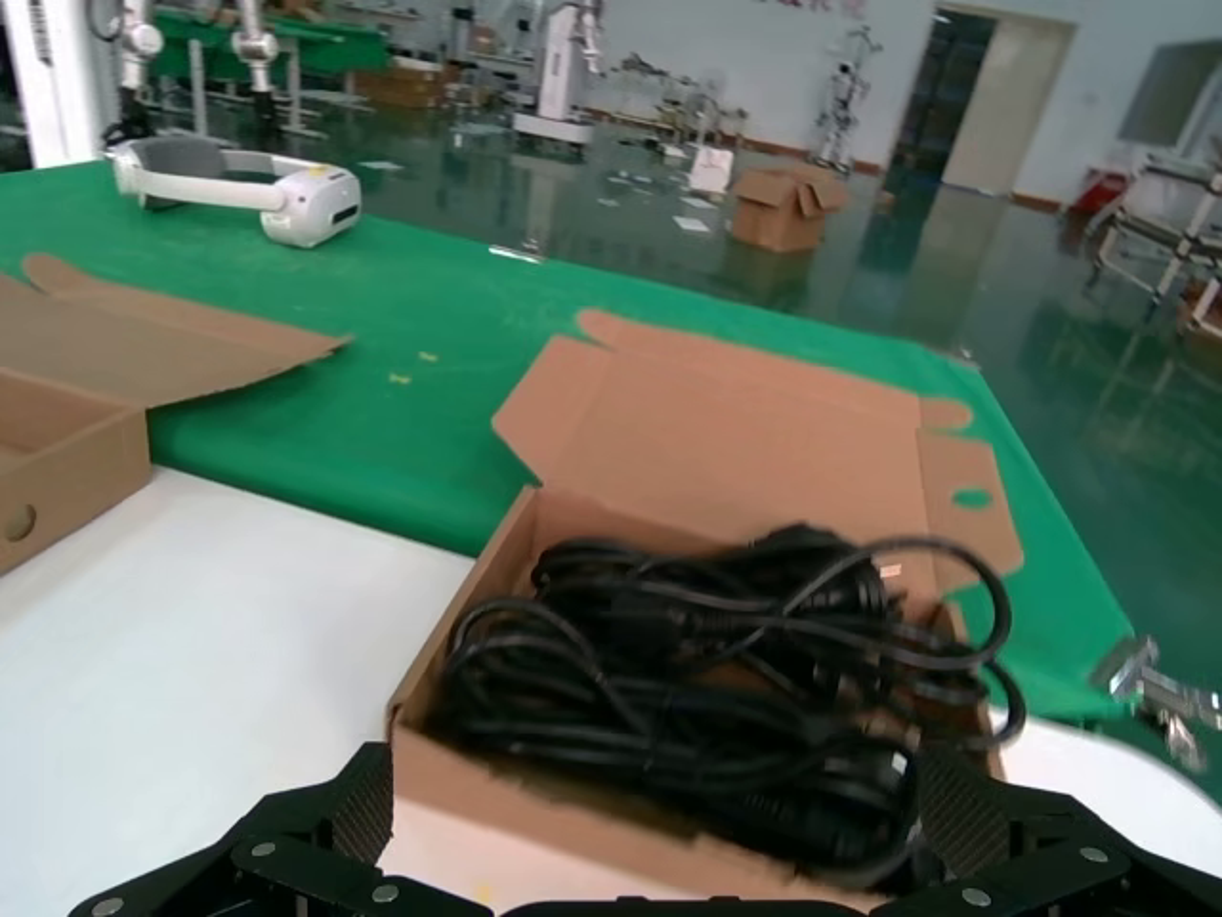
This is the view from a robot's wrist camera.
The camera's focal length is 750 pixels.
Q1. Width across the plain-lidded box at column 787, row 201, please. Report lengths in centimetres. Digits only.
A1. 57.8

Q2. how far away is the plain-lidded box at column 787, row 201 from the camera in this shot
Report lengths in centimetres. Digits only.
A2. 377.9

